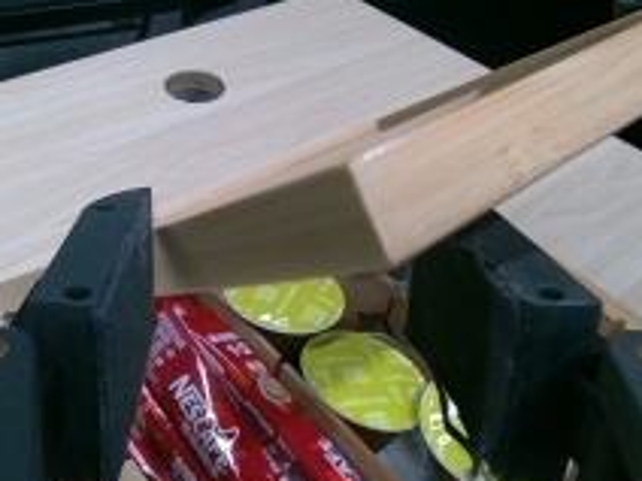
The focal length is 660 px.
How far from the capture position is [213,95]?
1.727 feet

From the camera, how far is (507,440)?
8.2 centimetres

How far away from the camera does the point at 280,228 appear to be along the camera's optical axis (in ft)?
0.28

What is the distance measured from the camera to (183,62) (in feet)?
1.82

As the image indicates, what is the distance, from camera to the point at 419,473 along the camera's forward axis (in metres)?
0.26

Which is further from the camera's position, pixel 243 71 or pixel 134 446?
pixel 243 71

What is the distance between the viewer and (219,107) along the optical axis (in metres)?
0.51

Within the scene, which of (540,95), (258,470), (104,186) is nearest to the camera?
(540,95)

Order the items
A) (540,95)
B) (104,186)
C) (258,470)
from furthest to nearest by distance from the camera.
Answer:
1. (104,186)
2. (258,470)
3. (540,95)

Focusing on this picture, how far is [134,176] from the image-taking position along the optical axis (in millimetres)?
435

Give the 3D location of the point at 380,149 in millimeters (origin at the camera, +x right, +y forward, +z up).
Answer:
(6, 75, 10)

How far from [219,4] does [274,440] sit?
172.7 centimetres

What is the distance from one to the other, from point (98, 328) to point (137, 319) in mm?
16

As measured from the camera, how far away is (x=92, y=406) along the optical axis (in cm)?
7.2

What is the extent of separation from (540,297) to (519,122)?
0.03m

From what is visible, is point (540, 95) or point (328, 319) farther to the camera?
point (328, 319)

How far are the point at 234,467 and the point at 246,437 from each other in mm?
12

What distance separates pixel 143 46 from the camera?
0.56m

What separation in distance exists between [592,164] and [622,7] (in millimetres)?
273

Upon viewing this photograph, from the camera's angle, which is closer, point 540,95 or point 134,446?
point 540,95

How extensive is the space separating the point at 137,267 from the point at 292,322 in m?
0.19

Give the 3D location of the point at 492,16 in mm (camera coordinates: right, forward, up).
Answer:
(297, 1192, 396)

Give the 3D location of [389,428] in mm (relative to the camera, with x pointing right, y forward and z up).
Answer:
(24, 247, -68)
